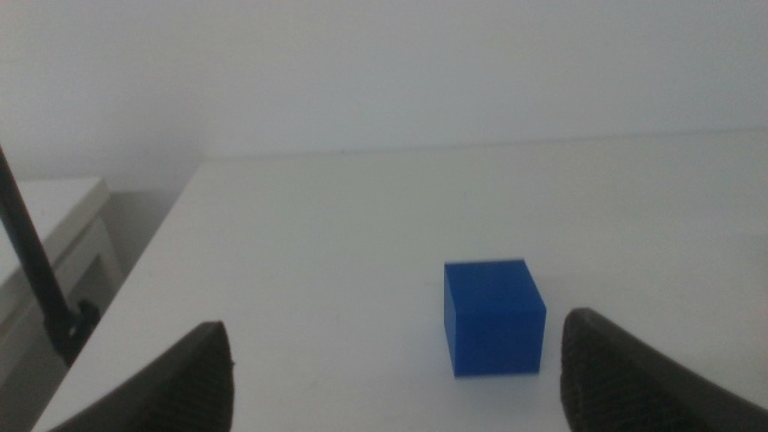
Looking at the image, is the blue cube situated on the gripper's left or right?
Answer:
right
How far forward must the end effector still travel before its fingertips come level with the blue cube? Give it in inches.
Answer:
about 6.3 in
